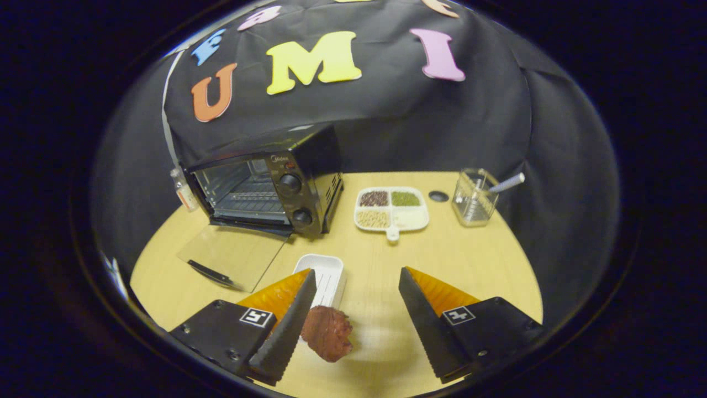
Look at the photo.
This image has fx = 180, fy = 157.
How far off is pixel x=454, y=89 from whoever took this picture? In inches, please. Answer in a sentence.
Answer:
Pixel x=454, y=89 lies at roughly 16.9 in from the camera.
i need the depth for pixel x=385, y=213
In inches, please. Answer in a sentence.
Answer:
The photo places pixel x=385, y=213 at a depth of 14.9 in.
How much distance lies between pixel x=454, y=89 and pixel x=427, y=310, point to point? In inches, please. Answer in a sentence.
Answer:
The real-world distance between pixel x=454, y=89 and pixel x=427, y=310 is approximately 27.6 in.
